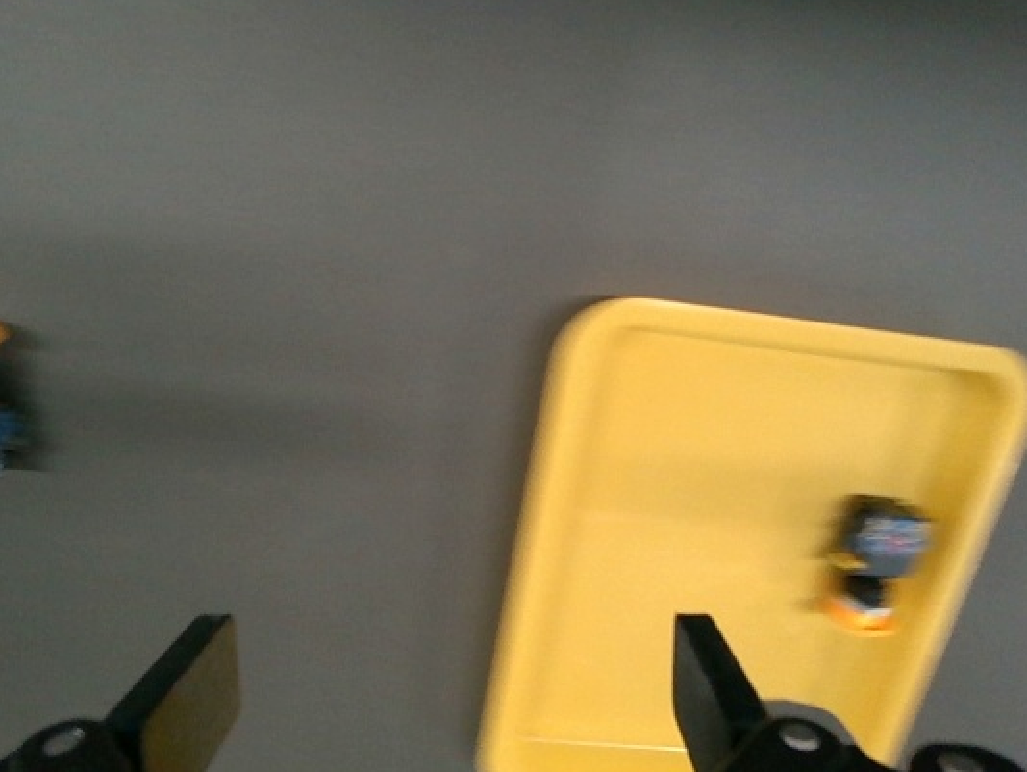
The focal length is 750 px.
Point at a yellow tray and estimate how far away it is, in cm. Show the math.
Pixel: (708, 434)
Edges: (520, 531), (956, 609)
Size in the image = √((956 − 520)² + (609 − 531)²) = 443 px
True size ≈ 26.7 cm
Depth = focal length × true size ÷ size in the image = 750 × 26.7 ÷ 443 = 45.2 cm
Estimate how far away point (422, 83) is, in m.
0.360
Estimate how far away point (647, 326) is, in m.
0.375
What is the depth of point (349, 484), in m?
0.426
